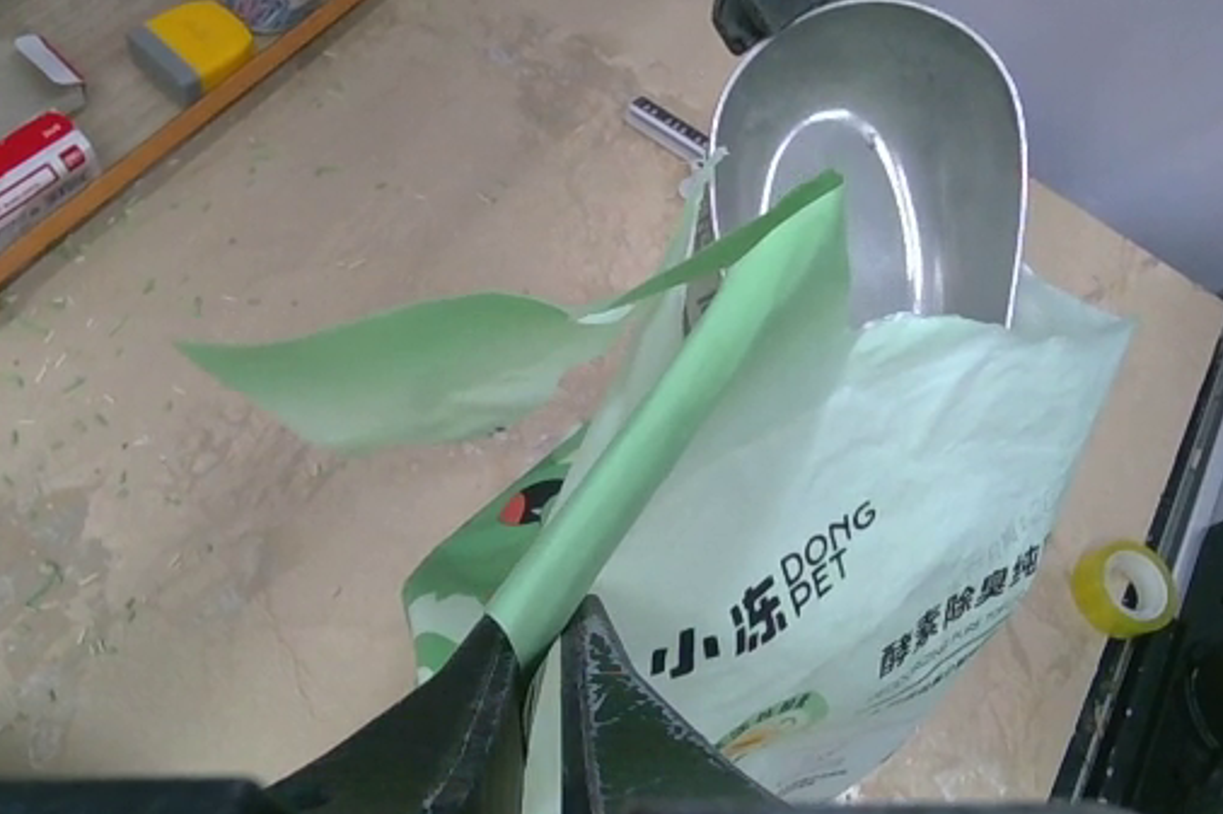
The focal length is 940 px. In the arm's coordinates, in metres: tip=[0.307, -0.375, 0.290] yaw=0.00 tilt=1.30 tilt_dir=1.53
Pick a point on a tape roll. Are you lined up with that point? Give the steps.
Tape roll: at (1120, 585)
Where the gripper would land if lowered straight down: (547, 615)
Offset right in the picture ≈ 0.330 m
Offset up in the picture ≈ 0.112 m
Picture right, in the arm's axes = (cos(yaw), sin(yaw)) = (cos(0.00), sin(0.00)) = (1.000, 0.000)
Picture up, in the arm's axes = (-sin(yaw), cos(yaw)) = (0.000, 1.000)
Move = offset right × picture right + offset up × picture up = 0.330 × (1.000, 0.000) + 0.112 × (0.000, 1.000) = (0.330, 0.112) m
Goal = tip + move = (0.307, -0.375) + (0.330, 0.112) = (0.637, -0.263) m
Distance to move = √(0.330² + 0.112²) = 0.348 m
Lined up (within 0.02 m)? 0.348 ≥ 0.02, so no
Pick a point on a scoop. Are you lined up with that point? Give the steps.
Scoop: at (890, 138)
Where the gripper would land if lowered straight down: (547, 615)
Offset right in the picture ≈ 0.092 m
Offset up in the picture ≈ 0.144 m
Picture right, in the arm's axes = (cos(yaw), sin(yaw)) = (cos(0.00), sin(0.00)) = (1.000, 0.000)
Picture up, in the arm's axes = (-sin(yaw), cos(yaw)) = (0.000, 1.000)
Move = offset right × picture right + offset up × picture up = 0.092 × (1.000, 0.000) + 0.144 × (0.000, 1.000) = (0.092, 0.144) m
Goal = tip + move = (0.307, -0.375) + (0.092, 0.144) = (0.399, -0.231) m
Distance to move = √(0.092² + 0.144²) = 0.171 m
Lined up (within 0.02 m)? 0.171 ≥ 0.02, so no
